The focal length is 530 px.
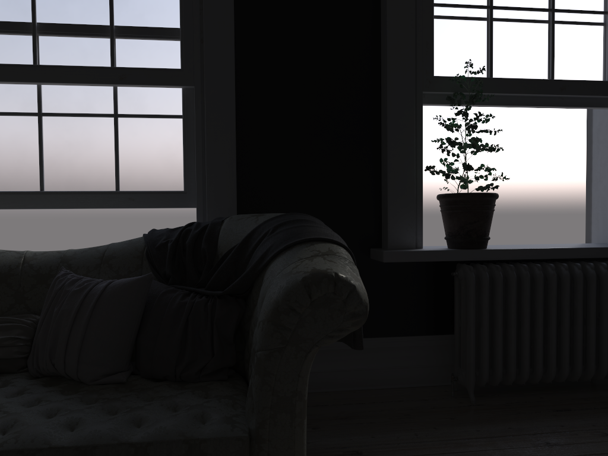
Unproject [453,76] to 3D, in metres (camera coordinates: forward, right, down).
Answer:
(3.34, 0.95, -1.03)

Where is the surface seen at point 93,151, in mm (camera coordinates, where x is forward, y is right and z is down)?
(3135, -1253, -521)

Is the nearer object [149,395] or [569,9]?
[149,395]

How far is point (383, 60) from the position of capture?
3.33m

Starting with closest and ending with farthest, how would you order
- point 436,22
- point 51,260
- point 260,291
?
point 260,291 → point 51,260 → point 436,22

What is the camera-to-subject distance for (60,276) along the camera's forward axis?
239cm

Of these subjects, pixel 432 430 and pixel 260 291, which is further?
pixel 432 430

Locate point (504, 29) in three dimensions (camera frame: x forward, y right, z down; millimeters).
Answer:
(3399, 1298, -1346)

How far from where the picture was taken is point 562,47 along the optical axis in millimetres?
3458

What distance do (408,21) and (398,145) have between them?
766mm

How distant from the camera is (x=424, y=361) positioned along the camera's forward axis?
3471 mm

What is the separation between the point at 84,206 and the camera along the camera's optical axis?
10.2 feet

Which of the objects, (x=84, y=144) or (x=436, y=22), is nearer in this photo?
(x=84, y=144)

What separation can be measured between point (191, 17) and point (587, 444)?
3126 millimetres

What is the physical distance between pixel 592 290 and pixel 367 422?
1.62 metres

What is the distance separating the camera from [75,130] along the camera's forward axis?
123 inches

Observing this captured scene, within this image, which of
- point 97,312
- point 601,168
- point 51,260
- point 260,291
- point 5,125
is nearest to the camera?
point 260,291

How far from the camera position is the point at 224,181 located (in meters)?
3.14

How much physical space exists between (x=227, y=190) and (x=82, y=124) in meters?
0.94

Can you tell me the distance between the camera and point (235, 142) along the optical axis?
10.3 ft

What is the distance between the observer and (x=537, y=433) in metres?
2.69

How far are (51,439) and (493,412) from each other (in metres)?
2.32

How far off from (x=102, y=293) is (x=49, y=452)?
2.45 ft
